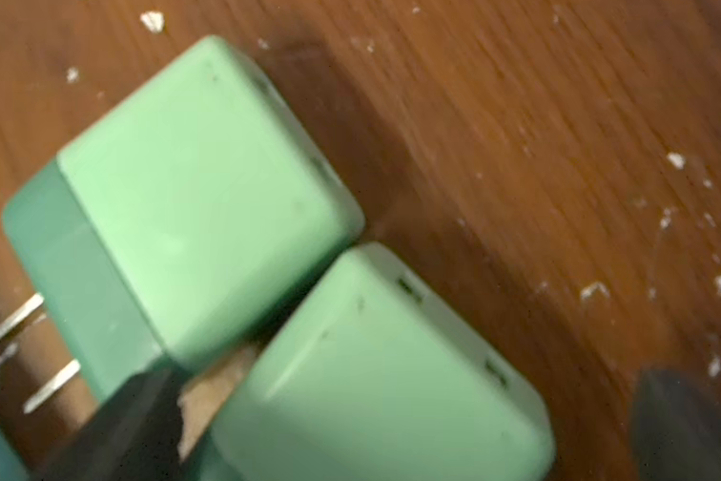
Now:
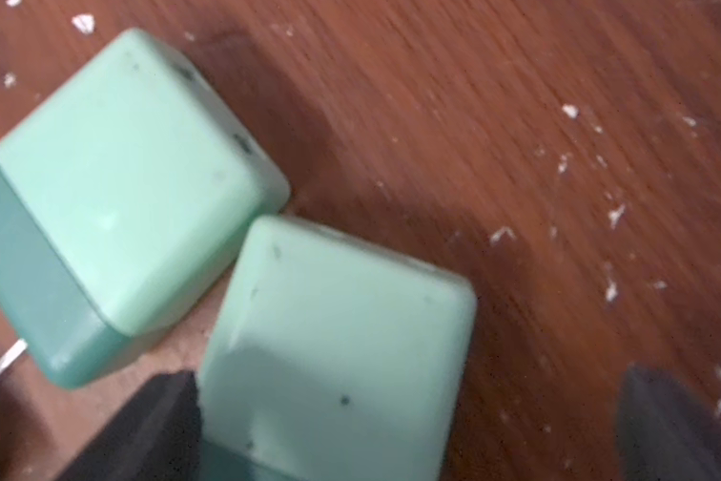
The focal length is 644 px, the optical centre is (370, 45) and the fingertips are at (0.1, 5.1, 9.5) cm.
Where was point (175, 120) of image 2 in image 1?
[254, 142]
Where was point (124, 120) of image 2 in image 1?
[199, 137]
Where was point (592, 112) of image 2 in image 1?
[702, 164]
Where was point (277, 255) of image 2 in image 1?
[359, 307]
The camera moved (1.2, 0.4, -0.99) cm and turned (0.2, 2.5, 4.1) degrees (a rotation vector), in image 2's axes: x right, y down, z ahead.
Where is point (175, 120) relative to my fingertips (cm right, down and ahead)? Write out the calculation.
Match in image 1: (254, 142)
Lens distortion: small
Corrected for the turn = (254, 142) rotated by (-0.2, -2.5, -4.1) degrees = (232, 154)
Disparity in x = 232 - 175 = 57 px
Pixels from centre = 232 - 370 = -138 px
Depth = (focal length * move right - pixels from centre * move ahead) / disparity = (644 * 1.2 - (-138) * (-0.99)) / 57 = (772.8 - 136.62) / 57 = 636.18 / 57 = 11.2 cm
Right of the camera = (x - centre x) * depth / focal length = (175 - 370) * 11.2 / 644 = -3.4 cm
Down from the camera = (y - centre y) * depth / focal length = (120 - 45) * 11.2 / 644 = 1.3 cm
Offset = (right, down, depth) - fingertips = (-3.4, 1.3, 11.2) - (0.1, 5.1, 9.5) = (-3.5, -3.8, 1.7) cm
Between the fingers? no
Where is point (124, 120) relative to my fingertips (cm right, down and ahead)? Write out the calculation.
Match in image 1: (199, 137)
Lens distortion: small
Corrected for the turn = (199, 137) rotated by (-0.2, -2.5, -4.1) degrees = (176, 154)
Disparity in x = 176 - 124 = 52 px
Pixels from centre = 176 - 370 = -194 px
Depth = (focal length * move right - pixels from centre * move ahead) / disparity = (644 * 1.2 - (-194) * (-0.99)) / 52 = (772.8 - 192.06) / 52 = 580.74 / 52 = 11.2 cm
Right of the camera = (x - centre x) * depth / focal length = (124 - 370) * 11.2 / 644 = -4.3 cm
Down from the camera = (y - centre y) * depth / focal length = (120 - 45) * 11.2 / 644 = 1.3 cm
Offset = (right, down, depth) - fingertips = (-4.3, 1.3, 11.2) - (0.1, 5.1, 9.5) = (-4.4, -3.8, 1.7) cm
Between the fingers? no
